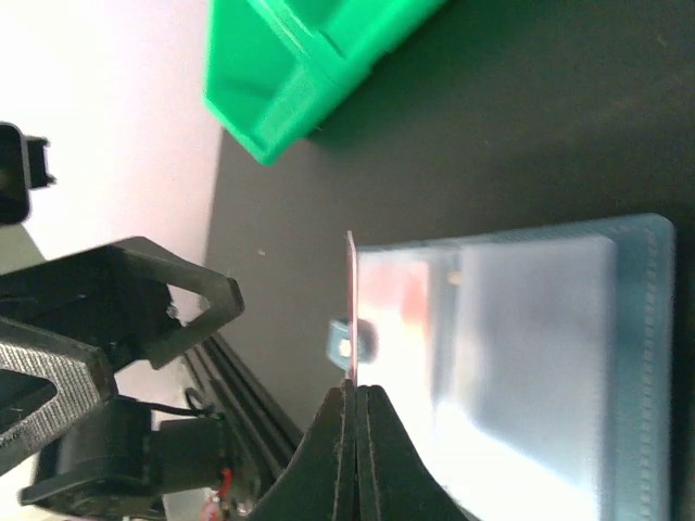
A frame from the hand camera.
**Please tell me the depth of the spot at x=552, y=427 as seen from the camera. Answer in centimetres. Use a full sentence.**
Measured from the camera, the spot at x=552, y=427 is 12.8 centimetres away.

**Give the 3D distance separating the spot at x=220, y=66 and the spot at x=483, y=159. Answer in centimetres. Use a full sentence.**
The spot at x=220, y=66 and the spot at x=483, y=159 sit about 23.0 centimetres from each other.

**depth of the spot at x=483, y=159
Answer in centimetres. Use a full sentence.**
Measured from the camera, the spot at x=483, y=159 is 17.5 centimetres away.

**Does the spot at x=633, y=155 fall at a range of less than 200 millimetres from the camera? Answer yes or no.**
yes

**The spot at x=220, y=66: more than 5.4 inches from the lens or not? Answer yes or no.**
yes

